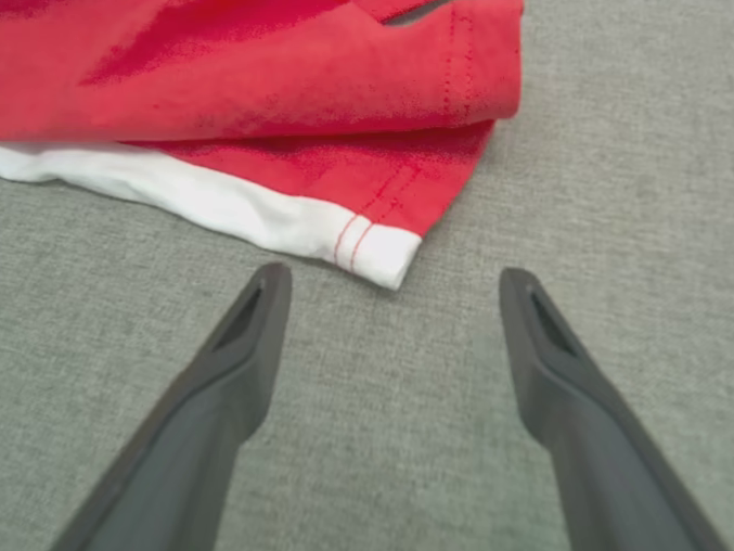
Find which of pixel (475, 167) and pixel (378, 271) lies farther from the camera.
Answer: Pixel (475, 167).
Which of pixel (319, 523) or pixel (621, 433) is the shorter distance from the camera?
Answer: Pixel (621, 433).
What's the z-distance of pixel (93, 135) from the camera? Round it.
Answer: 6 inches.
From the camera, how far is pixel (333, 310)? Round it.
Answer: 5 inches.
